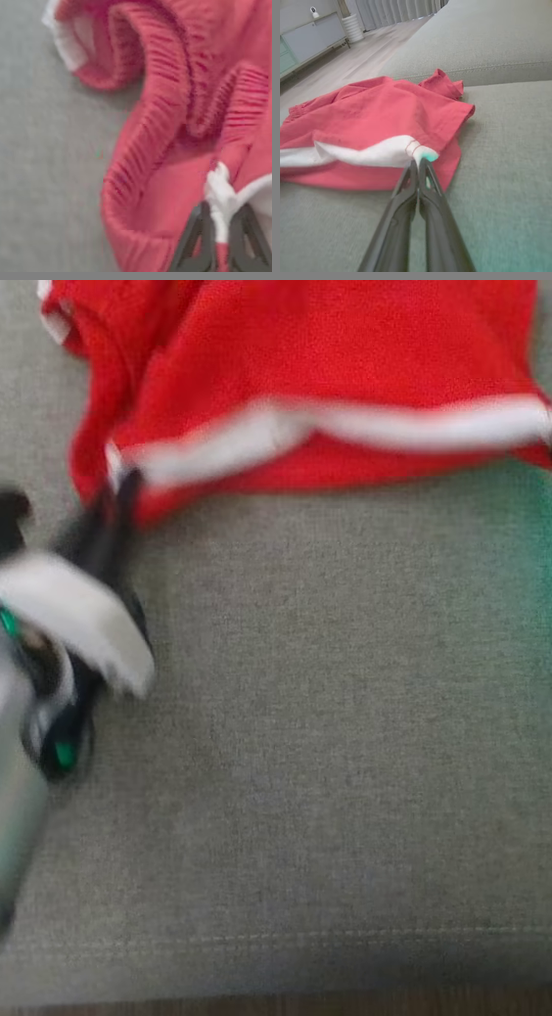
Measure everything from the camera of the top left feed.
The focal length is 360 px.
Check: the point at x=221, y=93 nearer than 0.08 meters to camera? no
So how far away from us is the point at x=36, y=219 in this picture (m)? 0.117 meters
Depth of the point at x=82, y=44 from the viewer (m)? 0.167 meters
Pick the farther one: the point at x=12, y=1 or the point at x=253, y=6. the point at x=12, y=1
